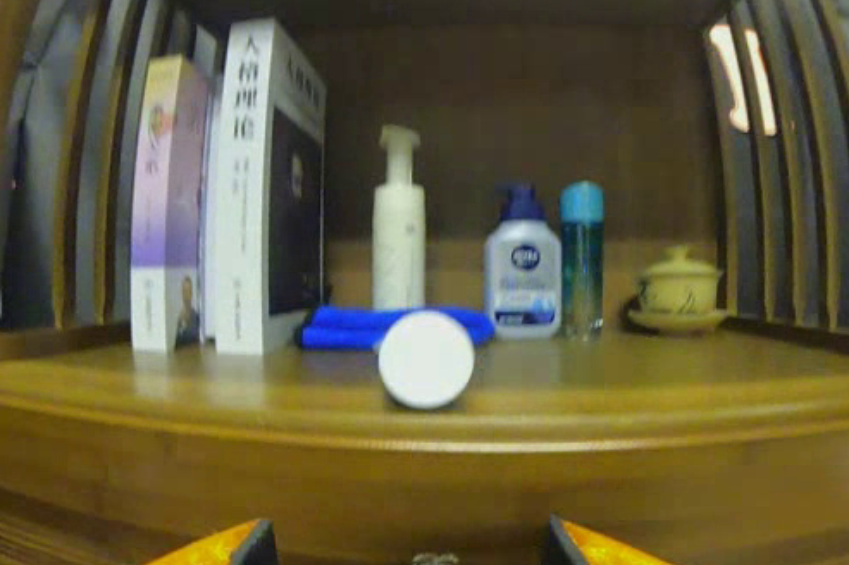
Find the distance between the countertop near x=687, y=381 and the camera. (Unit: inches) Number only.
10.3

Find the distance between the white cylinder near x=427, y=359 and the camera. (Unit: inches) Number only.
8.3

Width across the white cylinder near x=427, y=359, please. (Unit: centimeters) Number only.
3.7

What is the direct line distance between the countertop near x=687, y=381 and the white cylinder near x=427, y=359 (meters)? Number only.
0.142

